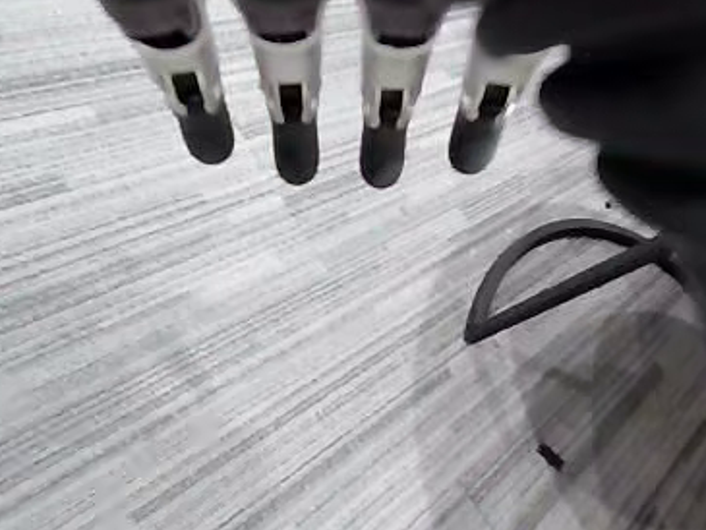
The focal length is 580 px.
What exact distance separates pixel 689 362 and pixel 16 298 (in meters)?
0.976

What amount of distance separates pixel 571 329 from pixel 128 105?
2.177ft

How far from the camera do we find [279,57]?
0.414 feet

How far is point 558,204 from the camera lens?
98.3 cm

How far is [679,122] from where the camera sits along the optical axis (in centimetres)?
8.0

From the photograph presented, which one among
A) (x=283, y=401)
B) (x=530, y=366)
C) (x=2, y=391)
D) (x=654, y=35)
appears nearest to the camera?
(x=654, y=35)

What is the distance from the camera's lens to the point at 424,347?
0.719 metres

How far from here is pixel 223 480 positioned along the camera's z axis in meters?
0.534

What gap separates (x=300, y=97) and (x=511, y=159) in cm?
87.8

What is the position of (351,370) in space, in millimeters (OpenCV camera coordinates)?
(-2, 120, 655)

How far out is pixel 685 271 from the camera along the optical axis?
3.97 inches

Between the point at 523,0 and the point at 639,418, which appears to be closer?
the point at 523,0

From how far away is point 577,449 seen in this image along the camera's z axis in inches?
29.90

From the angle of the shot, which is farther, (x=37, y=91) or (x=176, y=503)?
(x=37, y=91)

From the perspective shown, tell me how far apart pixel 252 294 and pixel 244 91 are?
0.922ft

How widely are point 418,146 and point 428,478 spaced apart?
479 millimetres

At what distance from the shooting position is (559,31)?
0.072 metres

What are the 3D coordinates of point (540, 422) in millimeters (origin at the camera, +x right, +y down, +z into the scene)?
(246, 207, 750)

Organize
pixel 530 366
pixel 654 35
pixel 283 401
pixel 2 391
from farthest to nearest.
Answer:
pixel 530 366 → pixel 283 401 → pixel 2 391 → pixel 654 35

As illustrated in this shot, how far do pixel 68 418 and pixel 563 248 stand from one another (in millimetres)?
735

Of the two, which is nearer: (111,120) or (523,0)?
(523,0)

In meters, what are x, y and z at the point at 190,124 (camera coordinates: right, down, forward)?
(-0.039, -0.033, 0.144)

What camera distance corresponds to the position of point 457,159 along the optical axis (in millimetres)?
170
